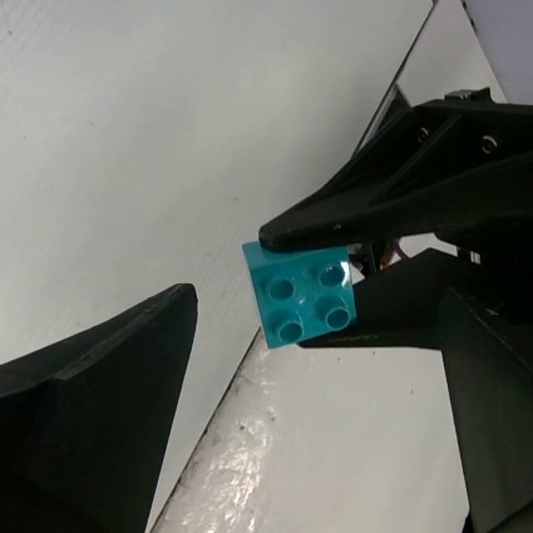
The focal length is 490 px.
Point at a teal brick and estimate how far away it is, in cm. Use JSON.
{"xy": [302, 295], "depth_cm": 15.5}
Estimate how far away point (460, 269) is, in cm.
19.2
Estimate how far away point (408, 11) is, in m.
0.575
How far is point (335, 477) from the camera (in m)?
0.559
